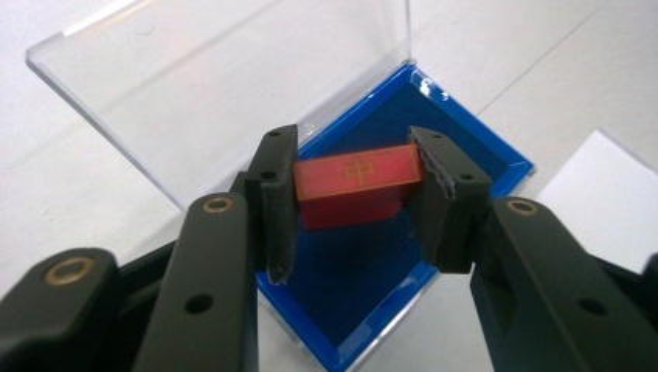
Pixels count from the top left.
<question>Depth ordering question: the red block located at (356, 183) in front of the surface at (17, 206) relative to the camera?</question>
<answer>Yes.</answer>
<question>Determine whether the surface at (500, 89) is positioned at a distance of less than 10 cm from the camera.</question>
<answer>No.</answer>
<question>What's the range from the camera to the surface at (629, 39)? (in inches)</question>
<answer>8.4 in.</answer>
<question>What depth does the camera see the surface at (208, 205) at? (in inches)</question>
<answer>2.9 in.</answer>
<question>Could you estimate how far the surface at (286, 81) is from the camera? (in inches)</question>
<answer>7.6 in.</answer>
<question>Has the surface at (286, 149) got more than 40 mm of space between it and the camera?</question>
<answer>Yes.</answer>
